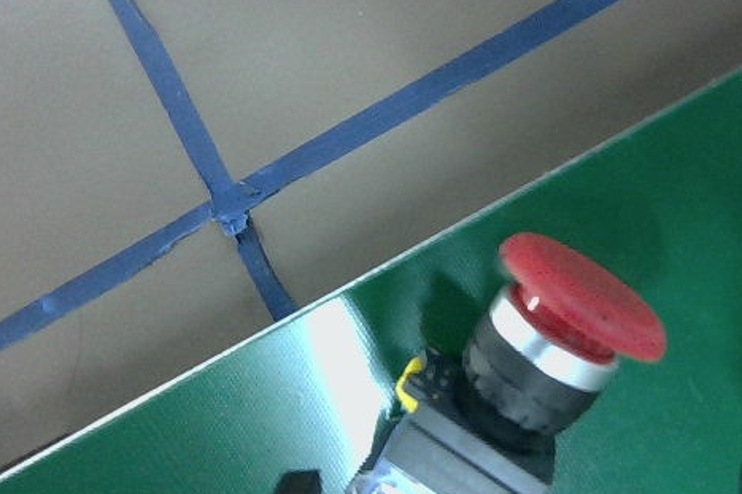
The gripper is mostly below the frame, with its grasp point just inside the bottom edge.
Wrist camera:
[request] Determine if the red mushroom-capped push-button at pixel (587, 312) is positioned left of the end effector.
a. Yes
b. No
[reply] b.
